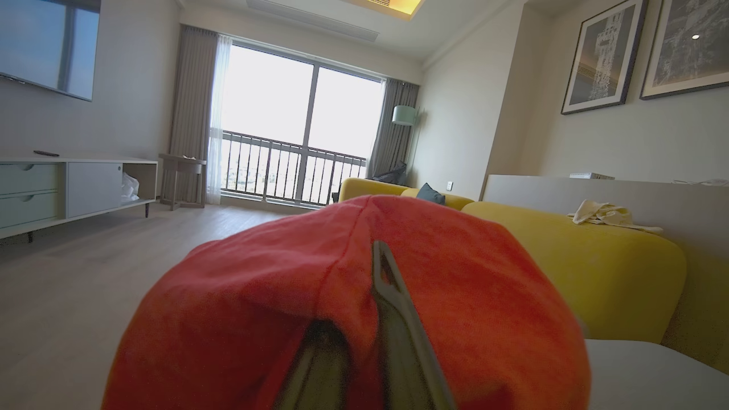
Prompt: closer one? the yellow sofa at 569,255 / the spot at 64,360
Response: spot at 64,360

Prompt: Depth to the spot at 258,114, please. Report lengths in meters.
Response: 3.558

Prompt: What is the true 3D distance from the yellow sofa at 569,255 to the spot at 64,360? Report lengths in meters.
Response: 1.695

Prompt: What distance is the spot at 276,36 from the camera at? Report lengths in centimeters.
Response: 329.6

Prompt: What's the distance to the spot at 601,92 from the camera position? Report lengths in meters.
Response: 1.624

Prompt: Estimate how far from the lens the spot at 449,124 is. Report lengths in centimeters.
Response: 279.8

